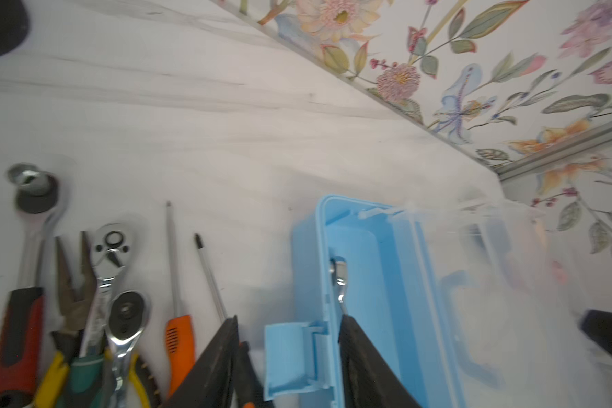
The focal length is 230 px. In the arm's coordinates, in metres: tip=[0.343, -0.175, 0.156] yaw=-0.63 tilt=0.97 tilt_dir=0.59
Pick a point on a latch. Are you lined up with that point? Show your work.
Latch: pixel (291, 356)
Spot straight below the gripper: (216, 322)
Offset right in the picture ≈ 0.056 m
Offset up in the picture ≈ -0.025 m
Picture right, in the arm's axes = (cos(yaw), sin(yaw)) = (cos(-0.63), sin(-0.63)) = (0.808, -0.589)
Picture up, in the arm's axes = (-sin(yaw), cos(yaw)) = (0.589, 0.808)
Move = offset right · picture right + offset up · picture up = 0.056 · (0.808, -0.589) + (-0.025) · (0.589, 0.808) = (0.031, -0.053) m
Target = tip + move = (0.343, -0.175) + (0.031, -0.053) = (0.374, -0.228) m
Distance to move = √(0.031² + (-0.053)²) = 0.061 m
Lined up (within 0.02 m)? 0.061 ≥ 0.02, so no
